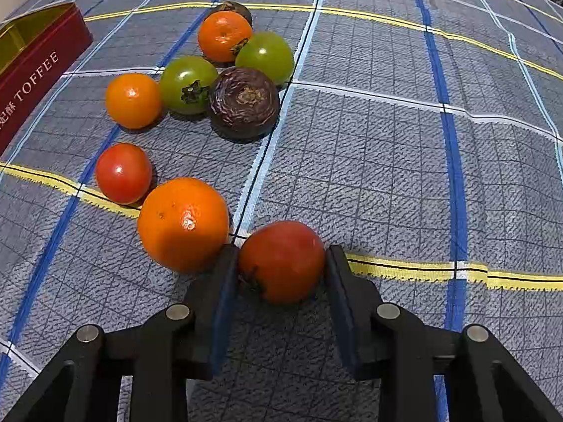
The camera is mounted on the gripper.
- I'm about to grab the dark brown wrinkled fruit seen at (243,98). How wide is it? Tell me briefly.
- About 3.8 cm.
- How far would I have to move to get from the dark brown wrinkled fruit seen at (243,98) to the red tomato seen at (124,170) in a straight line? Tell me briefly.
- Close to 7.1 cm.
- Now determine: the orange seen at (182,222) or the red tomato seen at (124,170), which is farther from the camera? Tell me briefly.
- Looks like the red tomato.
